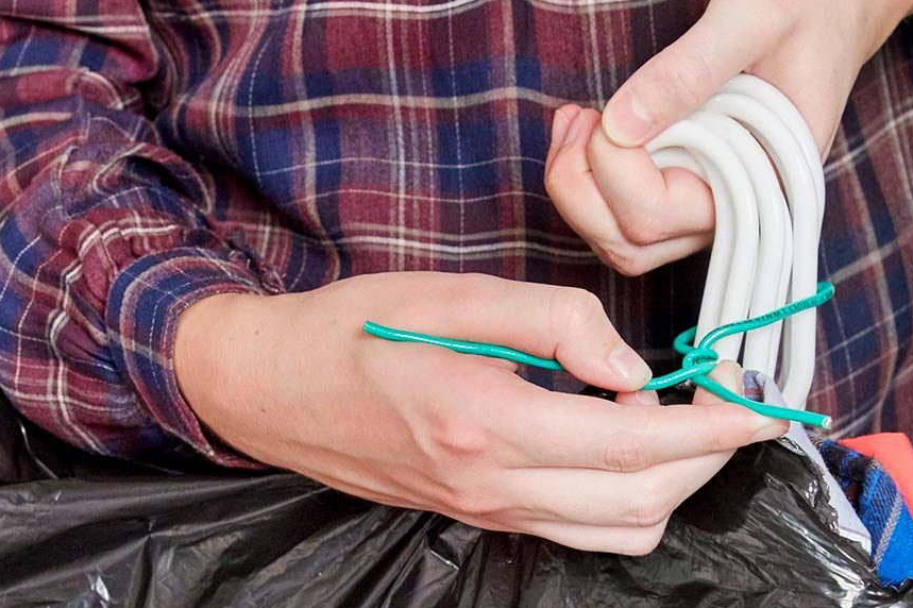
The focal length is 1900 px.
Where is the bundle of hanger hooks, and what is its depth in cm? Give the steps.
Position in the image: (743, 250)
Edges: (674, 384), (797, 108)
Size in pixels = sqrt((797 - 674)^2 + (384 - 108)^2) = 302 px
True size: about 8.4 cm
Depth = focal length * true size / size in pixels = 1900 * 8.4 / 302 = 52.8 cm
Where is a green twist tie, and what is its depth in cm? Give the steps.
Position in the image: (682, 345)
Edges: (365, 331), (827, 418)
Size in pixels = sqrt((827 - 365)^2 + (418 - 331)^2) = 470 px
True size: about 12.8 cm
Depth = focal length * true size / size in pixels = 1900 * 12.8 / 470 = 51.7 cm
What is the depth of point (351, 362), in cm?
53.5
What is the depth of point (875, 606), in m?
0.52
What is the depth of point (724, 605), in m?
0.53
